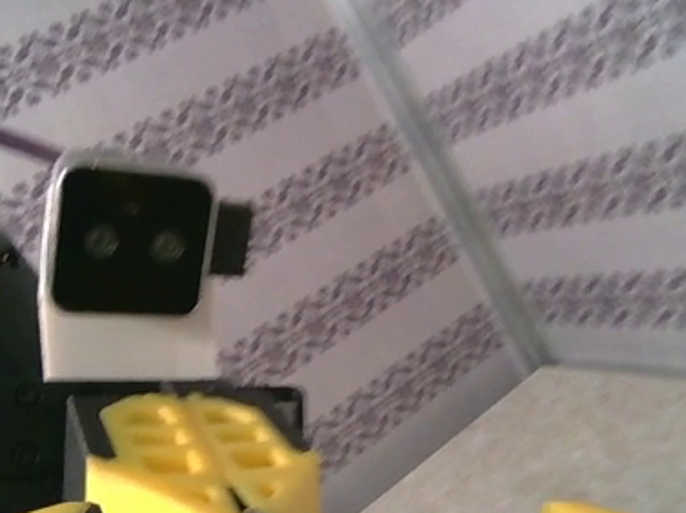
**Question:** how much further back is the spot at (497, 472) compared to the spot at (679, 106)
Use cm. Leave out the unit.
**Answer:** 12.3

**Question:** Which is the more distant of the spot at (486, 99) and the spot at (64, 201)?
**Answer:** spot at (486, 99)

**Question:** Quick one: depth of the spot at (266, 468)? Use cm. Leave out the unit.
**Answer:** 14.8

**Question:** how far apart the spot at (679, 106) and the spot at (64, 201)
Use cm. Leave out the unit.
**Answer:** 58.2

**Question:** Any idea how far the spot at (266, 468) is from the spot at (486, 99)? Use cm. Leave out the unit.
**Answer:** 73.1

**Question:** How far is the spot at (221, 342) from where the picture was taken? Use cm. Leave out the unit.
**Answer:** 82.1

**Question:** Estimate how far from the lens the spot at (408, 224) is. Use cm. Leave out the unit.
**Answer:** 92.9

